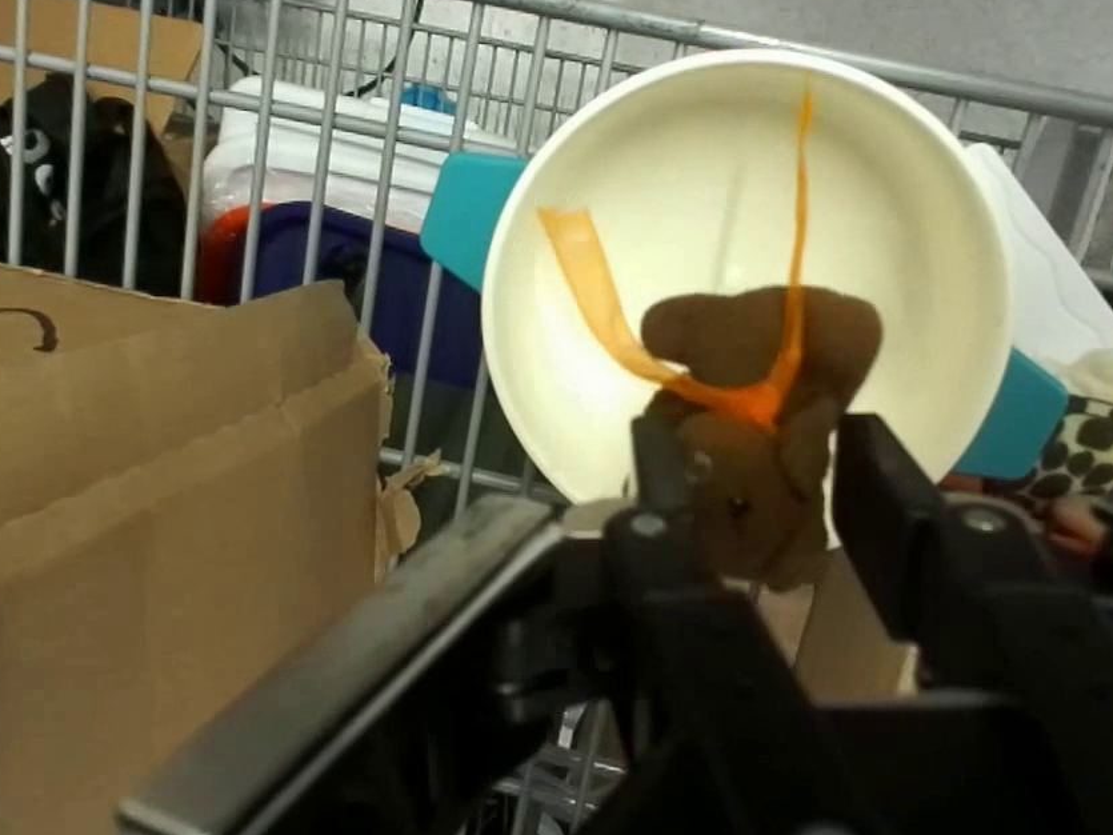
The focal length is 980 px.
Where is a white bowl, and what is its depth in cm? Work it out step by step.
Location: (667, 158)
Edges: (483, 288), (1004, 253)
Apparent size = √((1004 - 483)² + (288 - 253)²) = 522 px
True size ≈ 12.2 cm
Distance from the camera = focal length · true size / apparent size = 980 · 12.2 / 522 = 22.9 cm
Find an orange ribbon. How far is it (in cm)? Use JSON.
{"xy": [565, 231], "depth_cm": 25.0}
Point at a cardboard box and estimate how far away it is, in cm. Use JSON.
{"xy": [61, 484], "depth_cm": 19.2}
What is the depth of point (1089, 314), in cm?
27.4
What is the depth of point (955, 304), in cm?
23.9
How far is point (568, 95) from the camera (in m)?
0.92
